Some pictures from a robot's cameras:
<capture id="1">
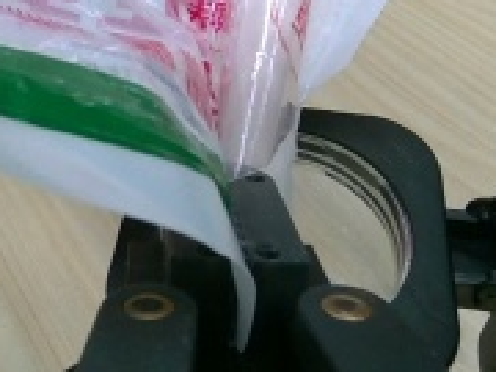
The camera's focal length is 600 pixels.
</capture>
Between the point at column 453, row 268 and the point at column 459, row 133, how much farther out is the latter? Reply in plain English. The point at column 459, row 133 is more remote from the camera than the point at column 453, row 268 by 136 millimetres.
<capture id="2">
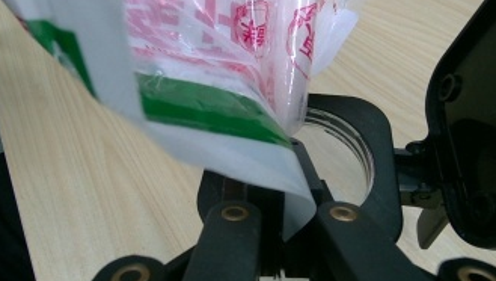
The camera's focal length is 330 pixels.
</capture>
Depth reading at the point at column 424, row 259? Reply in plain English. From where the picture was taken, the point at column 424, row 259 is about 184 millimetres away.
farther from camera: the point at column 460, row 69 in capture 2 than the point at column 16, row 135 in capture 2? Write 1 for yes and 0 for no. 0
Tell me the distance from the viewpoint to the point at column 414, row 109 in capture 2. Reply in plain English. The depth at the point at column 414, row 109 in capture 2 is 251 millimetres.
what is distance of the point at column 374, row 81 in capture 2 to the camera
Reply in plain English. Along the camera's viewing axis, the point at column 374, row 81 in capture 2 is 271 millimetres out.
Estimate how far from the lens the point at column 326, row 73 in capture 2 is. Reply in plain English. Looking through the camera, the point at column 326, row 73 in capture 2 is about 280 millimetres away.
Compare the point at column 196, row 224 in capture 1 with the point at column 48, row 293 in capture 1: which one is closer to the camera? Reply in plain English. Of the point at column 196, row 224 in capture 1 and the point at column 48, row 293 in capture 1, the shallower in depth is the point at column 196, row 224 in capture 1.
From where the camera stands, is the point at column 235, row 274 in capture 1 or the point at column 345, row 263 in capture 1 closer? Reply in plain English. Of the point at column 235, row 274 in capture 1 and the point at column 345, row 263 in capture 1, the camera is closer to the point at column 235, row 274 in capture 1.
